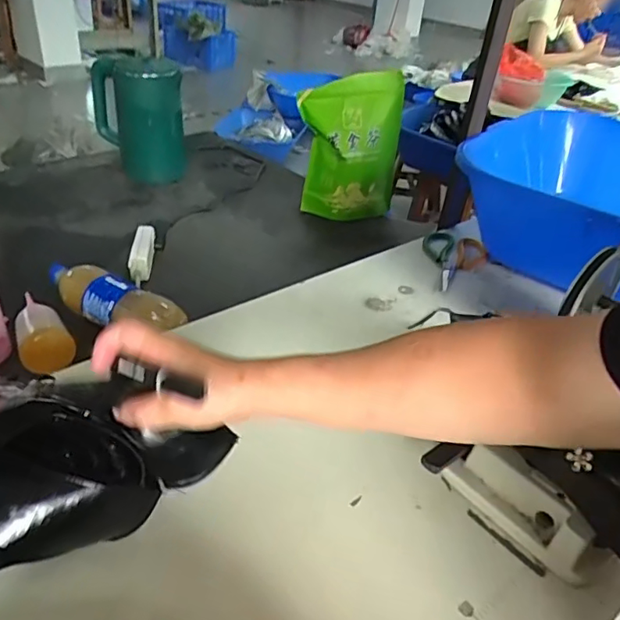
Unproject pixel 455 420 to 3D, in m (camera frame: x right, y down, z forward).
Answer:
(0.098, 0.074, 0.369)

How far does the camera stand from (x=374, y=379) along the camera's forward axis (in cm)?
37.3

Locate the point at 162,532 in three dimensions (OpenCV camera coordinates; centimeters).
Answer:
(-12.6, 19.0, 46.7)

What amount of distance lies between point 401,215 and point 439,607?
2.136m

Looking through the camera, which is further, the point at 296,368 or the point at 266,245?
the point at 266,245

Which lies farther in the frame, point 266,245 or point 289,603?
point 266,245

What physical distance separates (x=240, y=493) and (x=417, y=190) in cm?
201.4

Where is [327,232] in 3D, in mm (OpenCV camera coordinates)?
(35, -154, 1086)

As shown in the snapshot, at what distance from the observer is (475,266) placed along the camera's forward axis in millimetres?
872

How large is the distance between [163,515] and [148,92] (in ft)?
2.873

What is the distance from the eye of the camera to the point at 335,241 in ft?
3.443

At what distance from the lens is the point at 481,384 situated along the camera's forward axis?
35.3 cm

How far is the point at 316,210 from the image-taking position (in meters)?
1.098

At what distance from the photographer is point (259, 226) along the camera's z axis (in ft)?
3.504

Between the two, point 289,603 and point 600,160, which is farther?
point 600,160

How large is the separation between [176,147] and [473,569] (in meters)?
1.042

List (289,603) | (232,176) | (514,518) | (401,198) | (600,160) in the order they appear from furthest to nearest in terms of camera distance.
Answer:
(401,198) > (232,176) > (600,160) > (514,518) > (289,603)

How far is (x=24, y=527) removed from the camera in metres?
0.397

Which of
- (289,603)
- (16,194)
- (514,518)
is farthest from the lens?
(16,194)

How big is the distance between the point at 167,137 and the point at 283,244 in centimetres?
38.9

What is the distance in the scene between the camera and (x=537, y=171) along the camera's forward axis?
1.031 metres

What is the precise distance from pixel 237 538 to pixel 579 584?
290 mm

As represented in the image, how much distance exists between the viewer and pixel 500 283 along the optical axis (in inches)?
32.96
